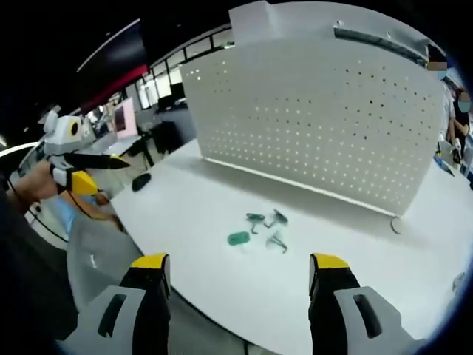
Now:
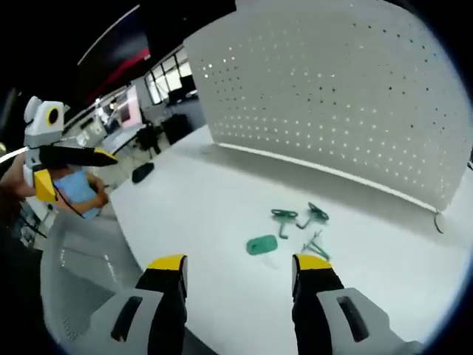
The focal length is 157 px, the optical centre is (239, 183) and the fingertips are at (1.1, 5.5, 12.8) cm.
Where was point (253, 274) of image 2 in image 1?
[231, 260]
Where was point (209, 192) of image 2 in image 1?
[199, 200]
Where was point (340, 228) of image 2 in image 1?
[297, 228]
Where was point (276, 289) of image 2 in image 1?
[247, 272]
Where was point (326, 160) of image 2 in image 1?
[299, 177]
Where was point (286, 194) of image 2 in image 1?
[257, 202]
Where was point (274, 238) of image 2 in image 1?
[247, 234]
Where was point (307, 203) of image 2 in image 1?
[272, 209]
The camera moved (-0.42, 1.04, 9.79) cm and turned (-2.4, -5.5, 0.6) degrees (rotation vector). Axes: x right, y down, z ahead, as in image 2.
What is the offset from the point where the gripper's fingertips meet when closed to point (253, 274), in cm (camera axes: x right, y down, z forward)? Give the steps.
Match in image 1: (231, 260)
Lens distortion: too large to triangulate
Depth ~ 18.6 cm
Right of the camera ~ 2.0 cm
Down from the camera ~ 12.3 cm
From the fingertips = (right, down, depth) - fingertips = (2.0, 12.3, 18.6) - (1.1, 5.5, 12.8) = (0.9, 6.8, 5.8) cm
Would closing now pinch that exact spot? no
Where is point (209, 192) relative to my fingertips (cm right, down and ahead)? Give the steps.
Match in image 1: (199, 200)
Lens distortion: small
With the camera's turn undone = (199, 200) rotated by (2.4, 5.5, -0.6) degrees = (215, 193)
Parallax in x = 215 - 209 = 6 px, too small to triangulate
Depth ~ 33.5 cm
Right of the camera ~ -6.4 cm
Down from the camera ~ 2.1 cm
From the fingertips = (right, down, depth) - fingertips = (-6.4, 2.1, 33.5) - (1.1, 5.5, 12.8) = (-7.5, -3.4, 20.7) cm
Would closing now pinch that exact spot? no
